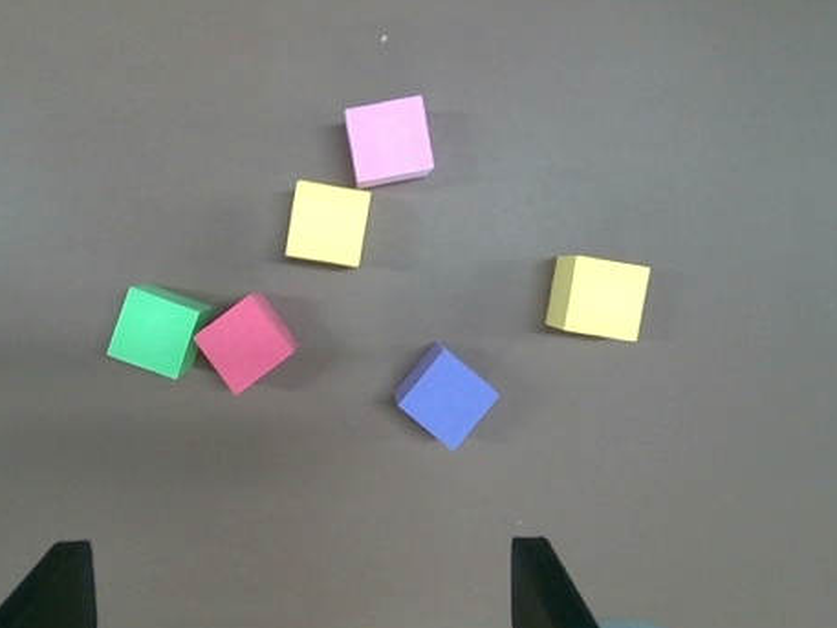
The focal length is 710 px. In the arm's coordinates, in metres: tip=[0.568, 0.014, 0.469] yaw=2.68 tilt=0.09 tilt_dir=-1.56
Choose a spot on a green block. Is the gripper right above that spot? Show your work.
Green block: pixel (156, 326)
Spot straight below the gripper: (354, 338)
Gap right in the picture ≈ -0.159 m
Gap up in the picture ≈ 0.017 m
Picture right, in the arm's axes = (cos(yaw), sin(yaw)) = (cos(2.68), sin(2.68)) = (-0.895, 0.445)
Picture up, in the arm's axes = (-sin(yaw), cos(yaw)) = (-0.445, -0.895)
Move = gap right · picture right + gap up · picture up = -0.159 · (-0.895, 0.445) + 0.017 · (-0.445, -0.895) = (0.135, -0.086) m
New position = tip + move = (0.568, 0.014) + (0.135, -0.086) = (0.703, -0.072) m
Length of the move = √(0.135² + (-0.086)²) = 0.160 m
Lined up (within 0.02 m)? 0.160 ≥ 0.02, so no
